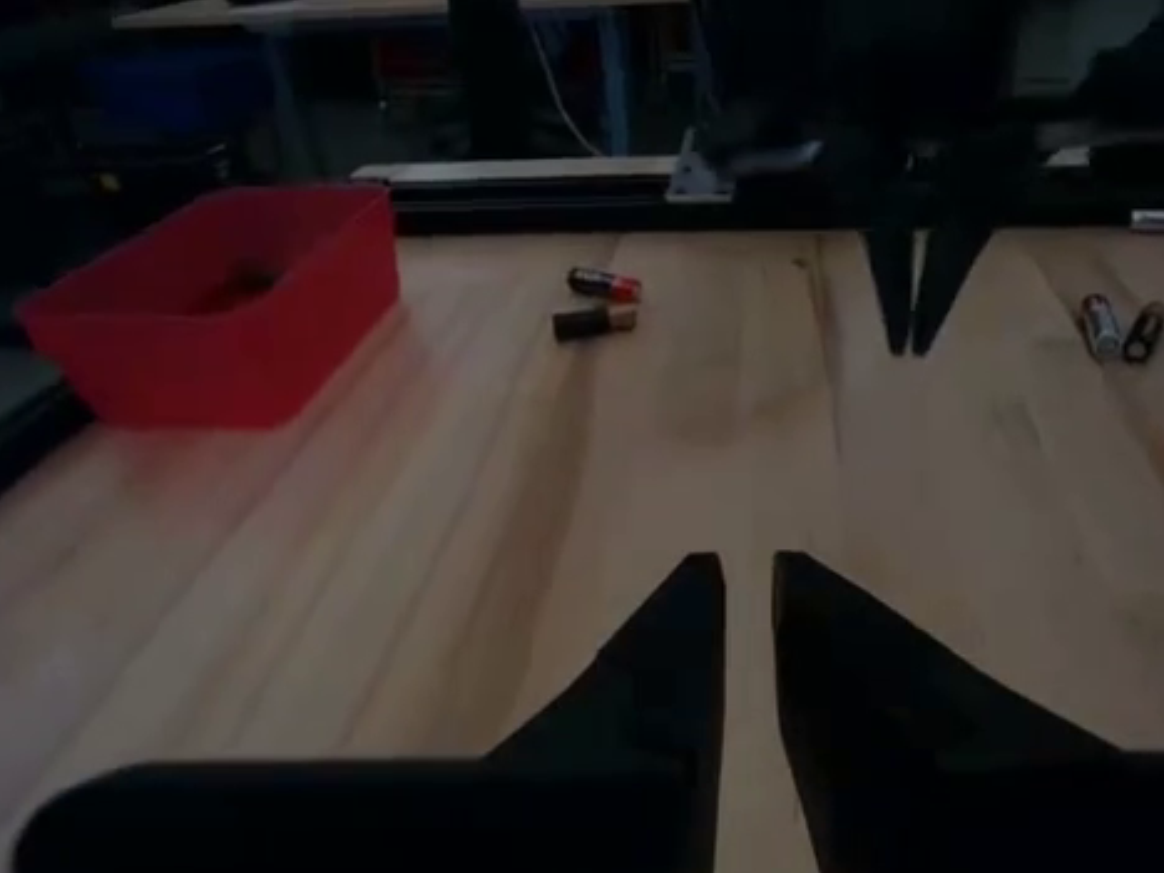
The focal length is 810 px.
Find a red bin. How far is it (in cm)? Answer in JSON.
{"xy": [200, 329], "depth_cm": 36.9}
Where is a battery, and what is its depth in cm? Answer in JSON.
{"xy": [1100, 324], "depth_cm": 43.0}
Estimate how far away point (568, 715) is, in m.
0.063
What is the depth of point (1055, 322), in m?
0.453
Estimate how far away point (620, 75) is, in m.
2.739
